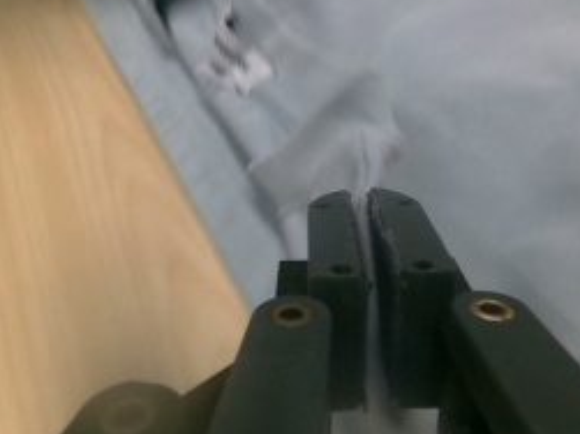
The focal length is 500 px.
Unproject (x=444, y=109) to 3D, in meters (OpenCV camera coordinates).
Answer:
(0.054, -0.038, 0.172)

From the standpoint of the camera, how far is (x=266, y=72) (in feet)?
0.684

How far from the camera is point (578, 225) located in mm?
126

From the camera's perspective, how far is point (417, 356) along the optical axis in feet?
0.257

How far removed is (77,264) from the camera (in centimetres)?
17.9

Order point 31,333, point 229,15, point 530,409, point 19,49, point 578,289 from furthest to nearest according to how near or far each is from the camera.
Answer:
1. point 19,49
2. point 229,15
3. point 31,333
4. point 578,289
5. point 530,409

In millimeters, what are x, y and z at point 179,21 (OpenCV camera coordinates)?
(-53, -95, 244)

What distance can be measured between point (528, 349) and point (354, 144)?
0.120 m

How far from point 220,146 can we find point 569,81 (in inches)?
5.01

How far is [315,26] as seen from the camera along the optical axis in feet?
0.715

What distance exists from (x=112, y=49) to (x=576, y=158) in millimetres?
215

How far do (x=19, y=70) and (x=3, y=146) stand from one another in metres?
0.058

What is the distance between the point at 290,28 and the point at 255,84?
35 millimetres

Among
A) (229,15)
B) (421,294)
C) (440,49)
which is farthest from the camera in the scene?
(229,15)

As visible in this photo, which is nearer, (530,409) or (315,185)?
(530,409)

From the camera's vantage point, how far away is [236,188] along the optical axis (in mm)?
179

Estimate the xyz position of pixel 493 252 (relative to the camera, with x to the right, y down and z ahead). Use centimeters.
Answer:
(5.3, 0.9, 12.8)

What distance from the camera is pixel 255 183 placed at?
178 mm

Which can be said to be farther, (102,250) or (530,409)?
(102,250)

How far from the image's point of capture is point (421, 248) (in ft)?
0.272

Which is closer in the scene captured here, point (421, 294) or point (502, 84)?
point (421, 294)

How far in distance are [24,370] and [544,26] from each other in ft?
0.725

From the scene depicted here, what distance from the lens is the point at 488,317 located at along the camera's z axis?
68 mm
